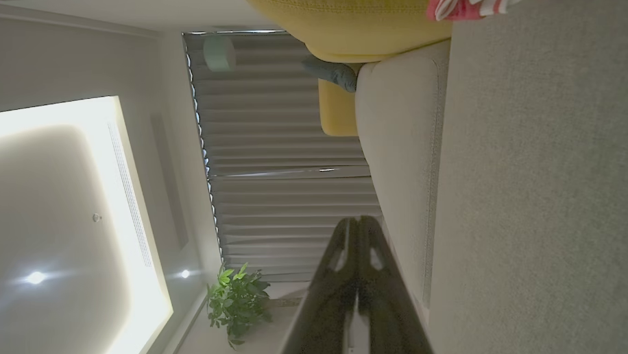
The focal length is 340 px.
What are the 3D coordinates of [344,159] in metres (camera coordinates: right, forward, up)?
(0.353, 3.873, 0.197)

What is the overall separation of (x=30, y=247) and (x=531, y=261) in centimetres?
287.9

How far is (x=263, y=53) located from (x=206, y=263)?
2596 millimetres

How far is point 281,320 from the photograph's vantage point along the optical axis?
11.994 ft

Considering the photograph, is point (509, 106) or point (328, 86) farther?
point (328, 86)

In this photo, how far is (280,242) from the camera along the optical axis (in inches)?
167.24

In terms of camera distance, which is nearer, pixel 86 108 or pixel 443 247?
pixel 443 247

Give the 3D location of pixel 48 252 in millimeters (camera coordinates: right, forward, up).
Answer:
(-1779, 2414, -514)

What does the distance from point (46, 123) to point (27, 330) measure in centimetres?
132.5

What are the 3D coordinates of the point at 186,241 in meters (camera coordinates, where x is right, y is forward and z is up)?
(-1.510, 4.183, -0.780)

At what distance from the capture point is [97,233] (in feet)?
9.372

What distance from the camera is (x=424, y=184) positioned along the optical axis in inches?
25.03

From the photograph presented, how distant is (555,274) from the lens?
0.167 m

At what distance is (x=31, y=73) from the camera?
2302mm

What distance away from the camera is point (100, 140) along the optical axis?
2.908 m

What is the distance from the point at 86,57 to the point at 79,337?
209.0 centimetres

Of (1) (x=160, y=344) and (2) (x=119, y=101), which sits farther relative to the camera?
(1) (x=160, y=344)

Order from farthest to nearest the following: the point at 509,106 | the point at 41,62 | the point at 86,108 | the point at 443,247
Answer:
the point at 86,108 > the point at 41,62 > the point at 443,247 > the point at 509,106

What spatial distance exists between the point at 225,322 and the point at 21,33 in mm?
2880

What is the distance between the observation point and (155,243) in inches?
141.66

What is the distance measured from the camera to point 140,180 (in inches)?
133.56

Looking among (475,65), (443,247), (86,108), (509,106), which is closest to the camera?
(509,106)

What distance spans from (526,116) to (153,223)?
3831mm
